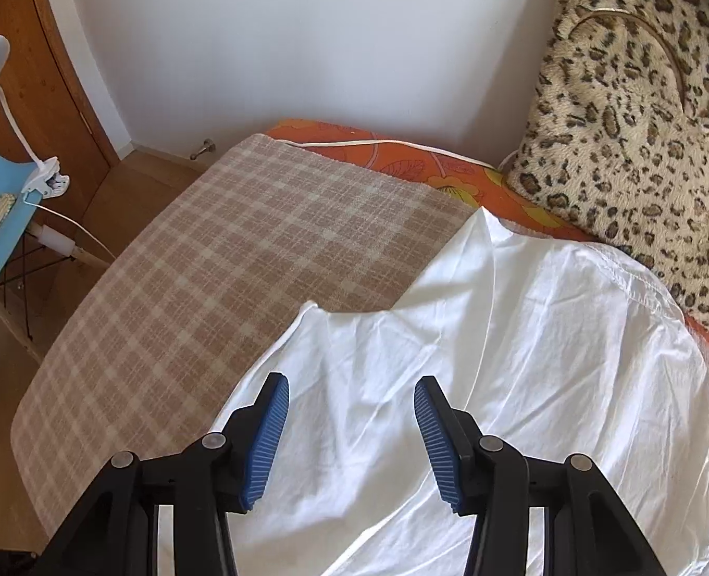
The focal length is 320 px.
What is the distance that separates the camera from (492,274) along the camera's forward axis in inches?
9.61

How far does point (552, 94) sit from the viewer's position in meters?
0.234

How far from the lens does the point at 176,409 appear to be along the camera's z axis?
0.648 ft

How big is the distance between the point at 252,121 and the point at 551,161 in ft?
2.001

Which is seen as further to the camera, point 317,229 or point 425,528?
point 317,229

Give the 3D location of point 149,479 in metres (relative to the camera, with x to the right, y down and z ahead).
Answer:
(-0.053, 0.049, 0.059)

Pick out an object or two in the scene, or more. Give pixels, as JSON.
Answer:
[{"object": "leopard-print cushion", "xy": [647, 117]}]

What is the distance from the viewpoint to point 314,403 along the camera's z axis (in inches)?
7.39

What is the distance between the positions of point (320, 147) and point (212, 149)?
605 millimetres

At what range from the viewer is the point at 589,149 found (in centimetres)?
23.9

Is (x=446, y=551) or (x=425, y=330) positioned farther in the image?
(x=425, y=330)

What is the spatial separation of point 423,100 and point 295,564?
52.1 cm

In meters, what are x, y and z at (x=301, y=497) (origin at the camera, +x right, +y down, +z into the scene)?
(-0.030, 0.122, 0.157)

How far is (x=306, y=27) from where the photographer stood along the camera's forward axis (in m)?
0.382

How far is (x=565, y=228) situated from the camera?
288 millimetres

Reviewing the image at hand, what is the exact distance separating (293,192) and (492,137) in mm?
283

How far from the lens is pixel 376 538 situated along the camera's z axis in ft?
0.463

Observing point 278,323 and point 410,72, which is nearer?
point 278,323
